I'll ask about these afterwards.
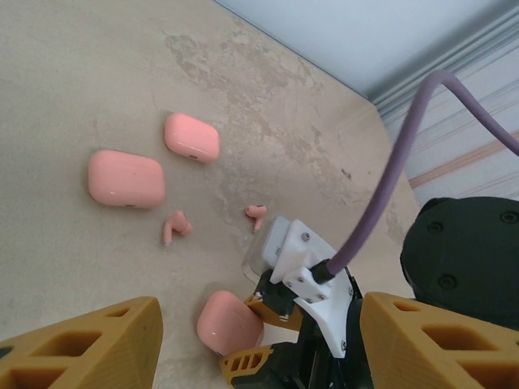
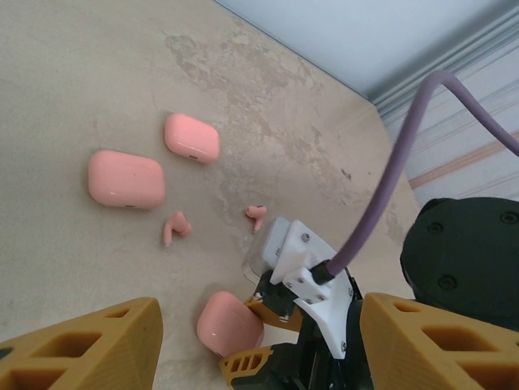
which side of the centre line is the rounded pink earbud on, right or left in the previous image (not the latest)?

left

